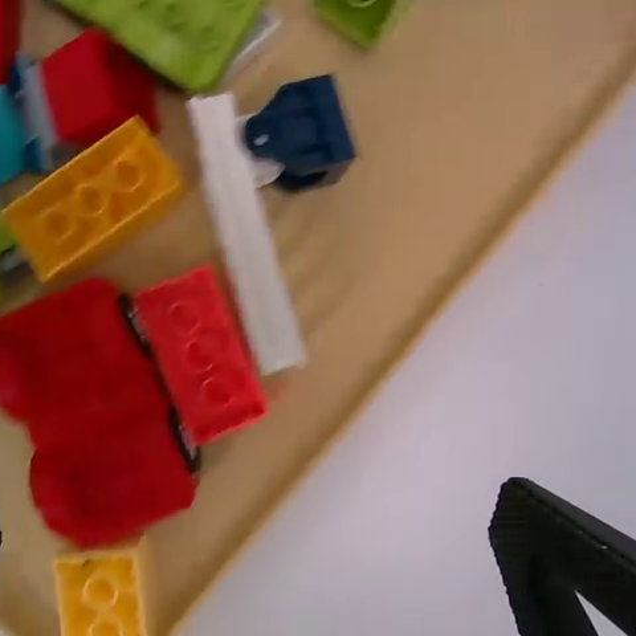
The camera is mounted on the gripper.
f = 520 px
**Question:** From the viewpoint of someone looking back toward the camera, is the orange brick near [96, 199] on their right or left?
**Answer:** right

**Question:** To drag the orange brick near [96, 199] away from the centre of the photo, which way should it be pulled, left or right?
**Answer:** left

